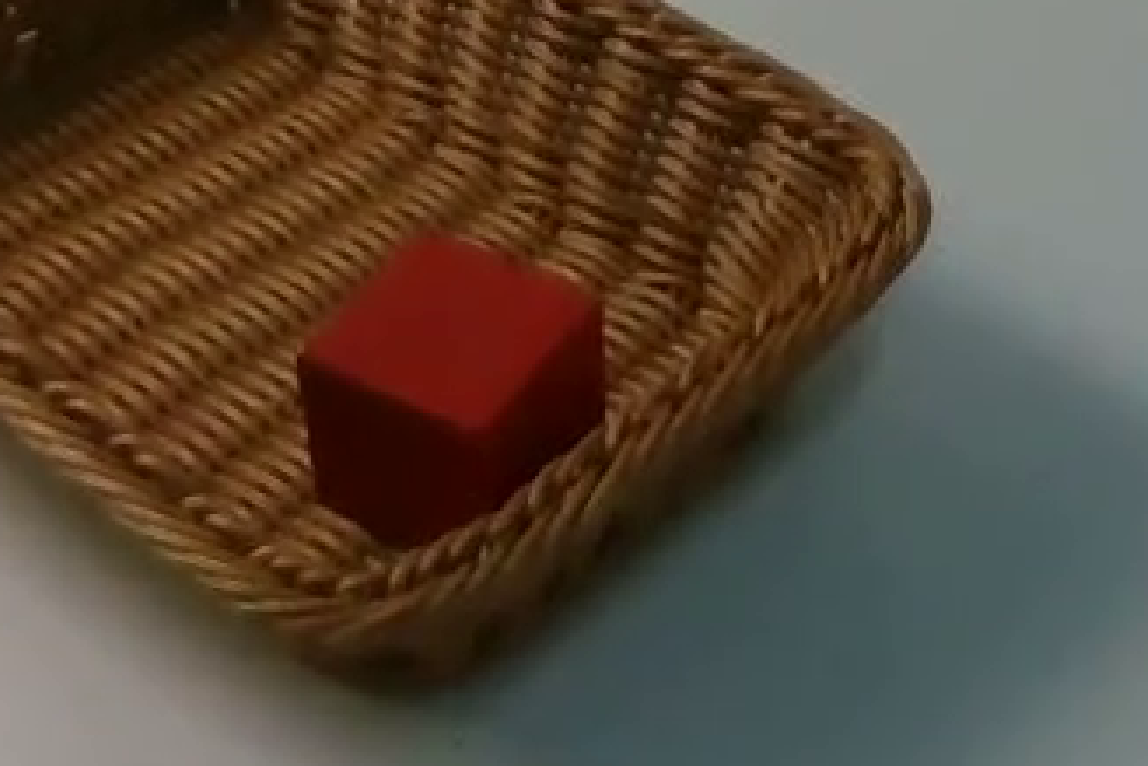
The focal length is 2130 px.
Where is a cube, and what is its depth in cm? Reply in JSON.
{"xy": [456, 383], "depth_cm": 45.7}
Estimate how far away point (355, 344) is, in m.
0.467
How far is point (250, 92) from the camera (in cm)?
60.9
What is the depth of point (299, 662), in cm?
48.3
